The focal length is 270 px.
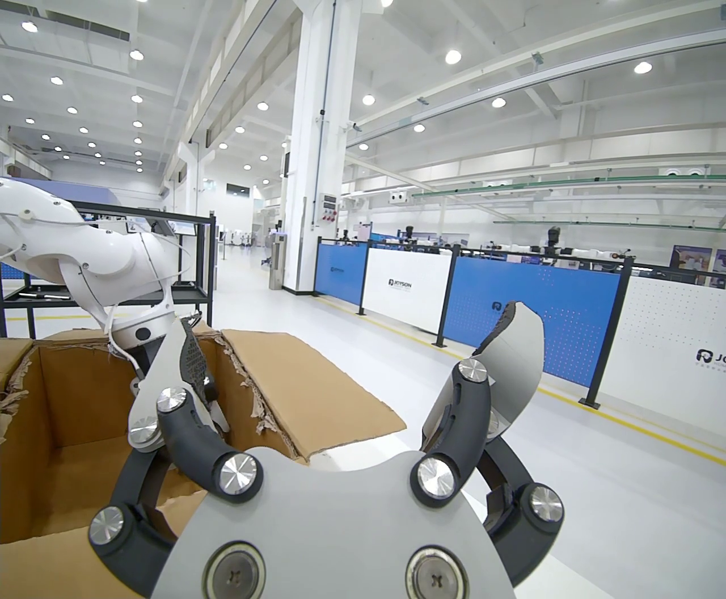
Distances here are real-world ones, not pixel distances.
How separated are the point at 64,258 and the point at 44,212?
4.8 centimetres

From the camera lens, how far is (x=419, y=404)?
1.831 metres

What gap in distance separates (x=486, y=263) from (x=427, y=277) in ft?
2.458

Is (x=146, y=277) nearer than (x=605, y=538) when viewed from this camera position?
Yes

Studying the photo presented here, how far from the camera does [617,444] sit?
1.563 m

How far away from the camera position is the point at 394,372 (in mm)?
2262

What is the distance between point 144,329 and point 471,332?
119.80 inches

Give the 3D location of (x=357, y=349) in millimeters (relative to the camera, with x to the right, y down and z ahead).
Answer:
(153, 495, 2638)

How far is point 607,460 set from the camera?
4.657ft

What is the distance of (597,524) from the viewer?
1030mm

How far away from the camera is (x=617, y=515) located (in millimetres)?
1074

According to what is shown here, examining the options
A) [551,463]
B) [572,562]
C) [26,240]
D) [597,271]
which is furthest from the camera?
[597,271]

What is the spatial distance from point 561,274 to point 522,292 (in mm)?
352

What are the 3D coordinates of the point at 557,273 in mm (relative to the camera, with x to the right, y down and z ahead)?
(1866, -223, 2219)

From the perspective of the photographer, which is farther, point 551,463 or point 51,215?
point 551,463

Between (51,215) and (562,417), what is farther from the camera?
(562,417)

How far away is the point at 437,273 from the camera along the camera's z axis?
3.195m

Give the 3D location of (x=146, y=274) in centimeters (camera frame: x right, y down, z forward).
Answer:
(-22.5, -2.9, 32.2)

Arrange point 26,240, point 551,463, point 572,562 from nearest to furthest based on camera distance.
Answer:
point 26,240
point 572,562
point 551,463

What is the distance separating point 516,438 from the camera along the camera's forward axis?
1.563m

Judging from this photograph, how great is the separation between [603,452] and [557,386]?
89.4 centimetres

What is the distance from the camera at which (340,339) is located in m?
2.863

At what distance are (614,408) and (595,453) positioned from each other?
0.802m
